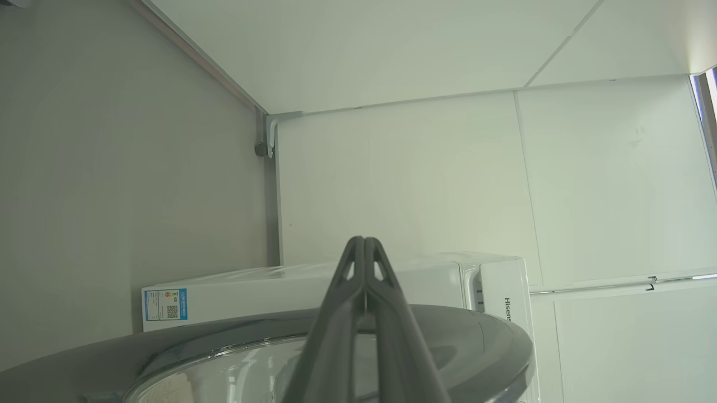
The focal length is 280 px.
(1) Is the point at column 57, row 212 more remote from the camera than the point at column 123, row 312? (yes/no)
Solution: No.
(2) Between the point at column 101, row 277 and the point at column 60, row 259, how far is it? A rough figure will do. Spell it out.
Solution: Seven centimetres.
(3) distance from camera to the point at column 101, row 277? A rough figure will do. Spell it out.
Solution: Forty-seven centimetres.
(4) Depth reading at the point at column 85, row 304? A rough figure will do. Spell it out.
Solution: Forty-three centimetres.
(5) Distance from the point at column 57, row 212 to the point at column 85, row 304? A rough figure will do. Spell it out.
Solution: Sixteen centimetres.
